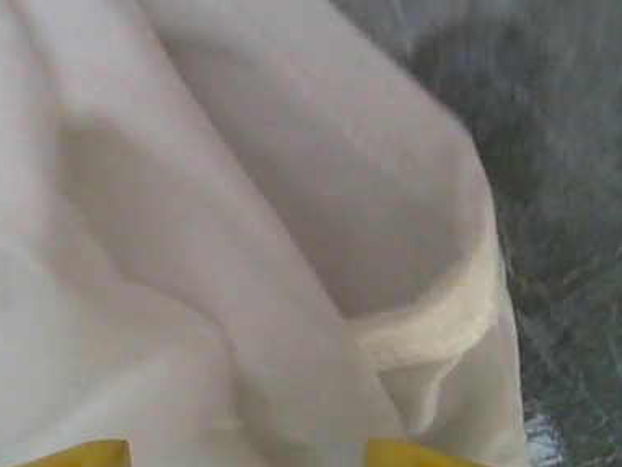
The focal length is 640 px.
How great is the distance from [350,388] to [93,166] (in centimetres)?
6.4

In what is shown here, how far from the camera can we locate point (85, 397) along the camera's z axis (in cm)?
12.4

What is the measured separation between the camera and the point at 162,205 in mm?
120

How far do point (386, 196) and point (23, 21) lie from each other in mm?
77

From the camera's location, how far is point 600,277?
116 mm

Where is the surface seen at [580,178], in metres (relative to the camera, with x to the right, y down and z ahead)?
(0.045, -0.009, 0.113)

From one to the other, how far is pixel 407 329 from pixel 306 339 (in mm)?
18

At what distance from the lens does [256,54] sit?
0.381 feet

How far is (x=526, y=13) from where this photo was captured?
109 mm

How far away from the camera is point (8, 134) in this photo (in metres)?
0.119

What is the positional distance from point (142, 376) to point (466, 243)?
6.5 centimetres

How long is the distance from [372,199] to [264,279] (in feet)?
0.080

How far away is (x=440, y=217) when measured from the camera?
0.116 metres

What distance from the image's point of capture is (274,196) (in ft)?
0.397

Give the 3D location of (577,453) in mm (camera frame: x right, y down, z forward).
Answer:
(49, 41, 124)

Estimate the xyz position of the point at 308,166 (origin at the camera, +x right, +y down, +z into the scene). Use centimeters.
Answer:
(-0.1, -1.2, 11.9)

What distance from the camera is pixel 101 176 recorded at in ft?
0.398
